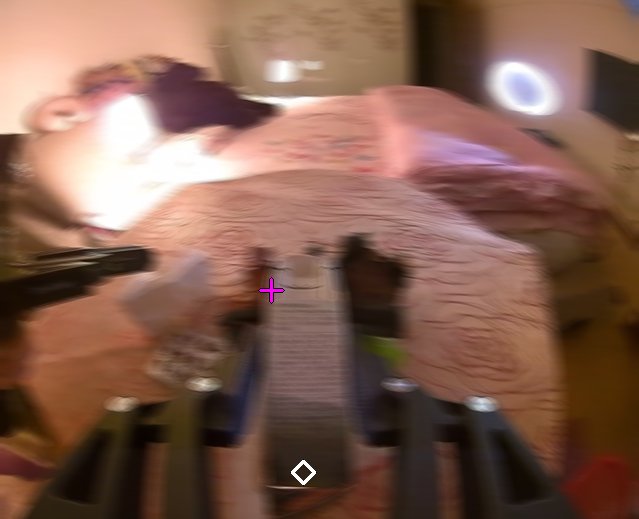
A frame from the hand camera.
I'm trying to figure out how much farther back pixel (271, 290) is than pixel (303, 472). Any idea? ~0.051 m
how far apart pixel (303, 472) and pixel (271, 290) ~0.078 m
